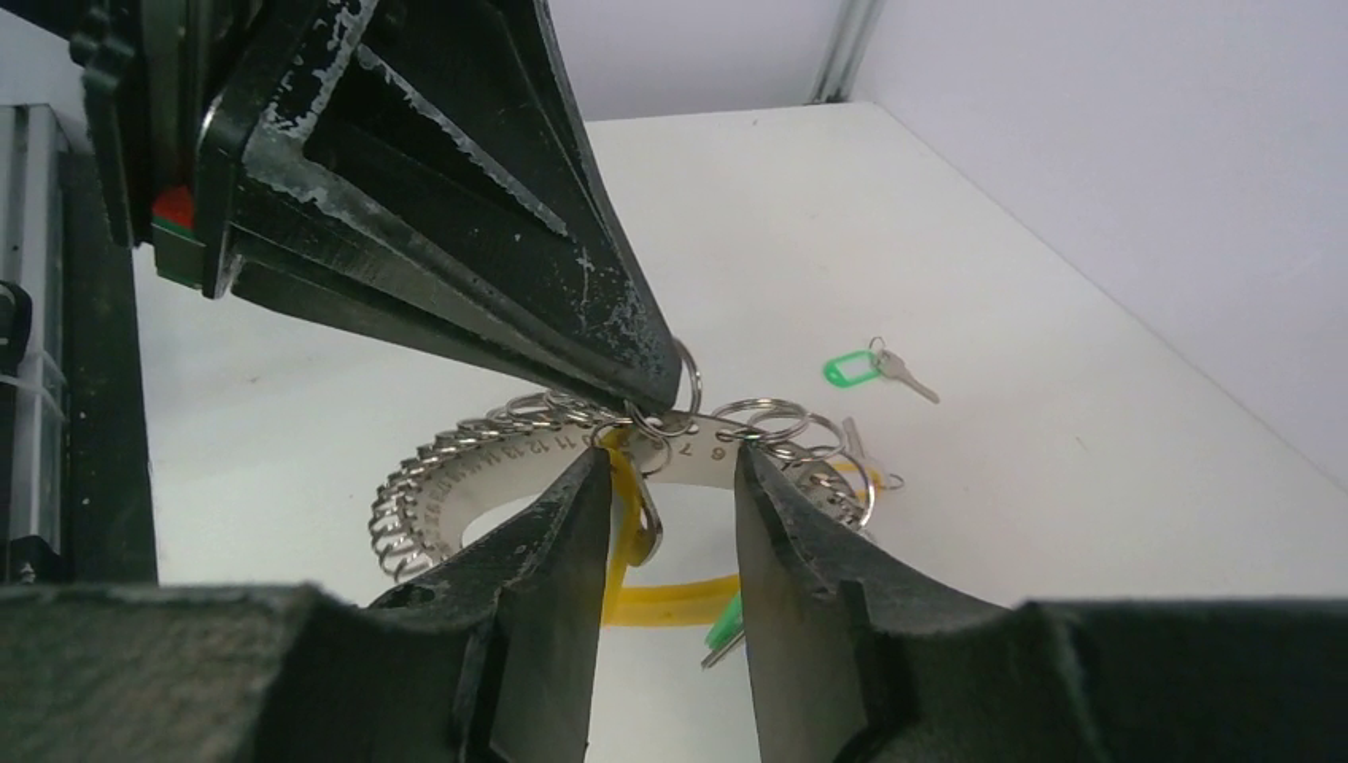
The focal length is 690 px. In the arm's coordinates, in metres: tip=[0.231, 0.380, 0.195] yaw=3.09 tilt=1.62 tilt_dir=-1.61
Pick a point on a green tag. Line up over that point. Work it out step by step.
Green tag: at (849, 369)
Where the gripper would land: (671, 460)
Gap right in the picture ~ 0.156 m
Gap up in the picture ~ 0.233 m
Picture right, in the arm's axes = (cos(yaw), sin(yaw)) = (cos(3.09), sin(3.09)) = (-0.999, 0.052)
Picture up, in the arm's axes = (-sin(yaw), cos(yaw)) = (-0.052, -0.999)
Move = gap right * picture right + gap up * picture up = 0.156 * (-0.999, 0.052) + 0.233 * (-0.052, -0.999) = (-0.168, -0.225) m
New position = tip + move = (0.231, 0.380) + (-0.168, -0.225) = (0.063, 0.155) m
Length of the move = sqrt((-0.168)**2 + (-0.225)**2) = 0.281 m
Lined up before the move (within 0.02 m)? 0.281 >= 0.02, so no
